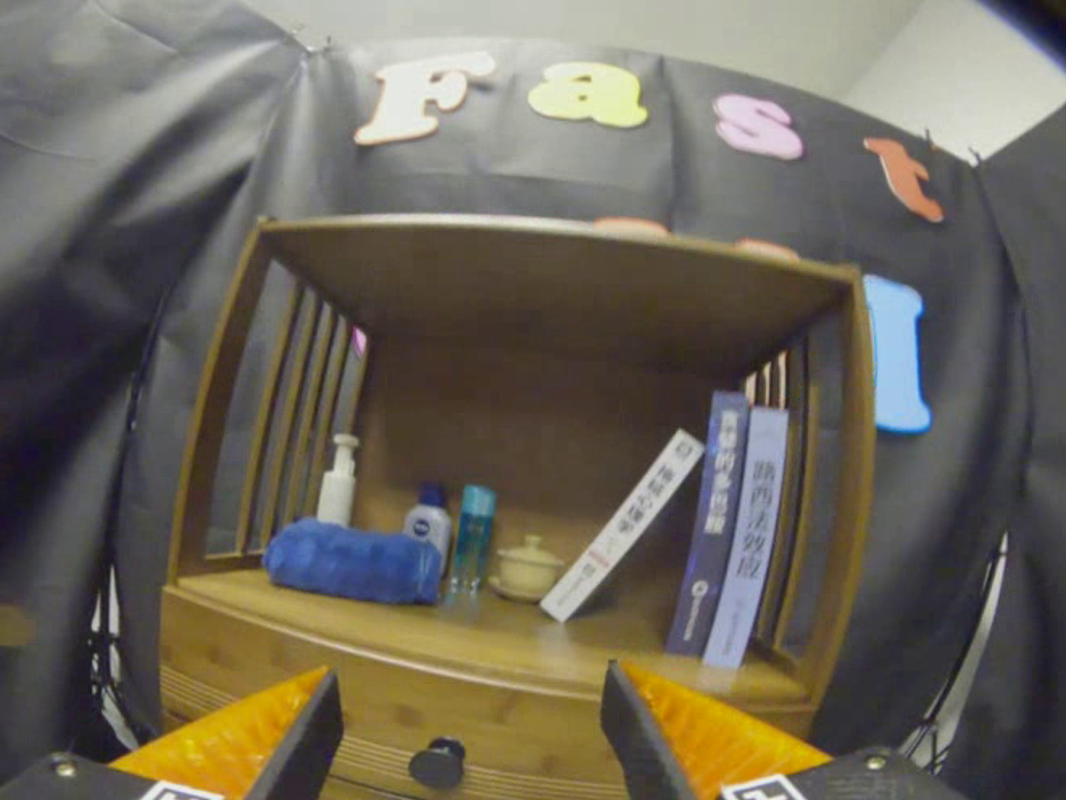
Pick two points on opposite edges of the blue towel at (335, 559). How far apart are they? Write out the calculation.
Real span ≈ 16.7 cm
Opposite edges: (266, 548), (438, 576)
Apparent span = √((438 − 266)² + (576 − 548)²) = 174 px
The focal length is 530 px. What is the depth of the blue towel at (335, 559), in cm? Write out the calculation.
Depth = focal length × real span / apparent span = 530 × 16.7 / 174 = 50.9 cm
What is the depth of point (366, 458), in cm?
73.9
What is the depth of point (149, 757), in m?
0.080
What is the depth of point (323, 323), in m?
0.692
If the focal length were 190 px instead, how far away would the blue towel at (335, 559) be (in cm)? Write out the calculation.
Depth = focal length × real span / apparent span = 190 × 16.7 / 174 = 18.2 cm
